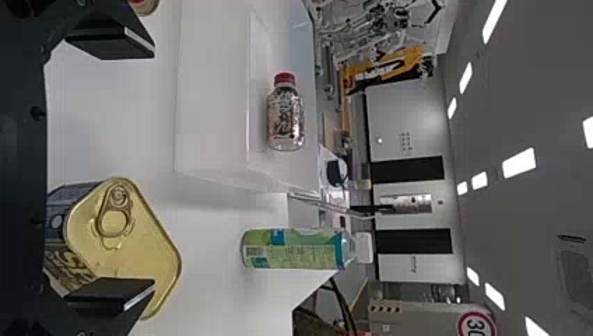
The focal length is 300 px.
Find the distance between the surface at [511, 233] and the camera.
I'd estimate 4628 mm.
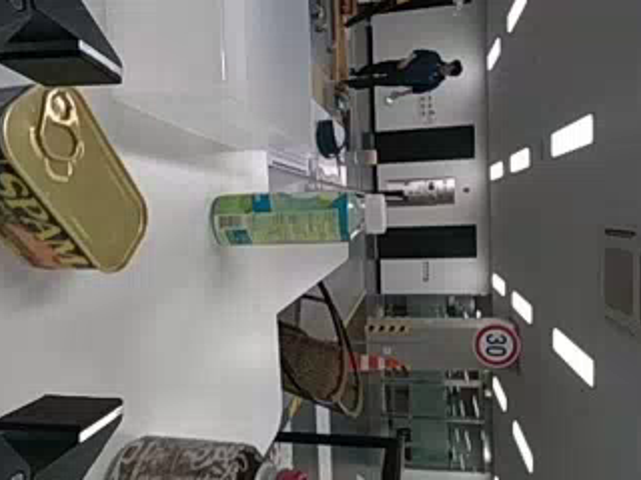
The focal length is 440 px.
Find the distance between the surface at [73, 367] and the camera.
I'd estimate 270 mm.
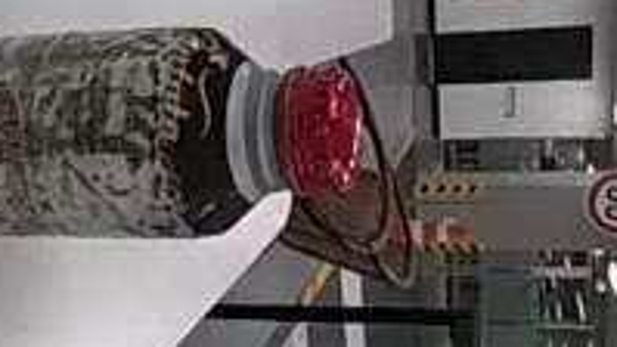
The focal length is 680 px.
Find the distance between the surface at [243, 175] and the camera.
I'd estimate 193 mm.
